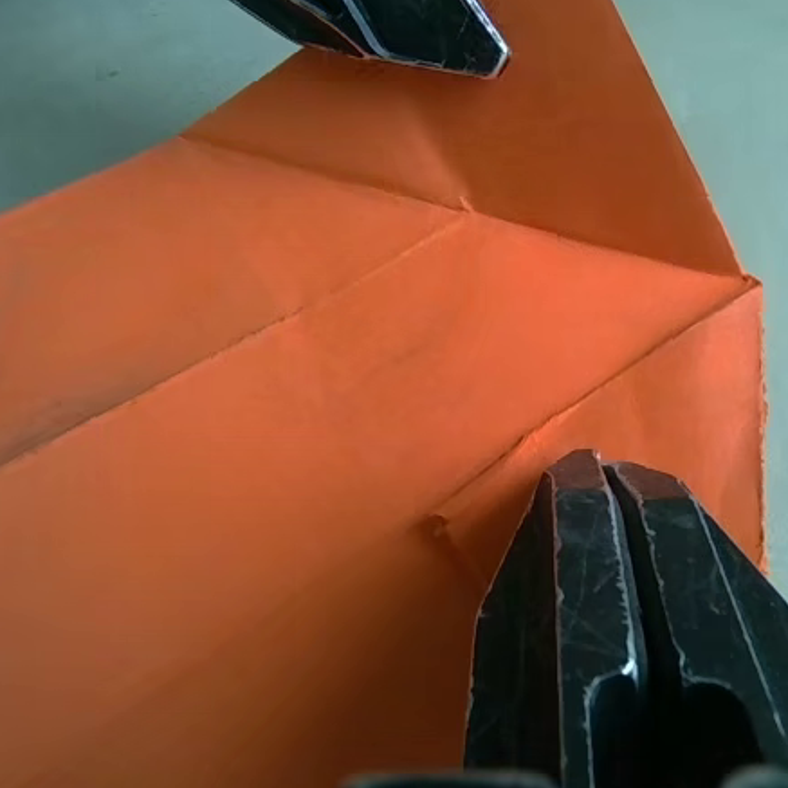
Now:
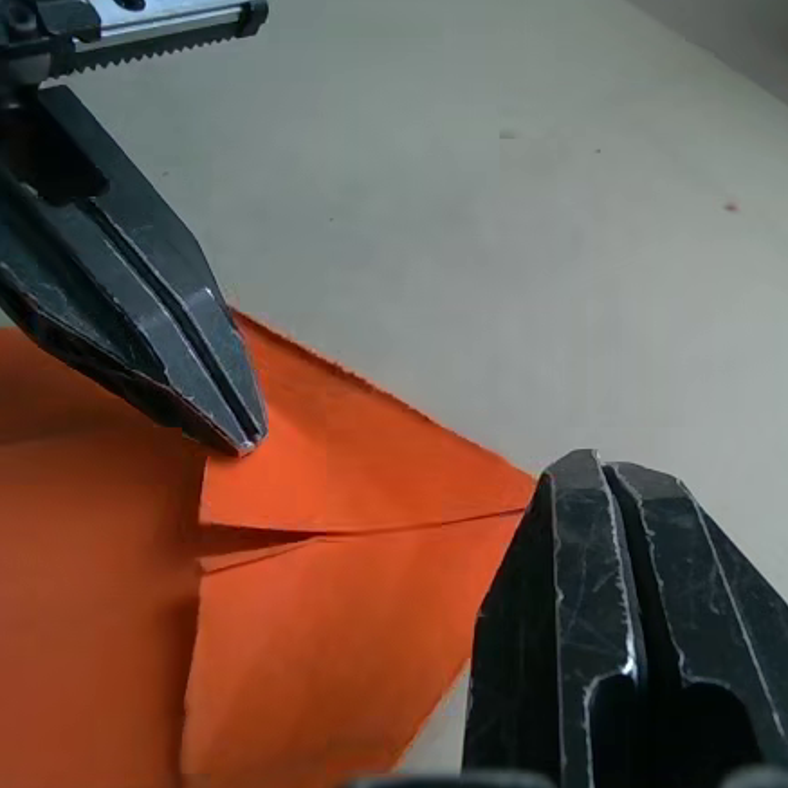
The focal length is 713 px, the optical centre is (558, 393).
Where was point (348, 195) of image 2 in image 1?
hidden
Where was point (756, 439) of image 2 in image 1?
out of view
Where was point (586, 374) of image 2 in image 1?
out of view
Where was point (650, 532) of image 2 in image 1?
on the gripper
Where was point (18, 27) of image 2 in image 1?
out of view
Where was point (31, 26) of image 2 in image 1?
out of view
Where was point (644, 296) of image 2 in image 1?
out of view
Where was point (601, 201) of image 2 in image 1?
out of view
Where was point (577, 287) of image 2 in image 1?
out of view
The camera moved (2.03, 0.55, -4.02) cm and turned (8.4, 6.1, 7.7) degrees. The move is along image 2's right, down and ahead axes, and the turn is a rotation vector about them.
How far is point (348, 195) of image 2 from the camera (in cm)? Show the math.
Same point in image 1: hidden, so can't triangulate
Depth by eye: about 20.2 cm
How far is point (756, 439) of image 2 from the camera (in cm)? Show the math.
Same point in image 1: out of view, so can't triangulate
Depth by eye: about 16.0 cm
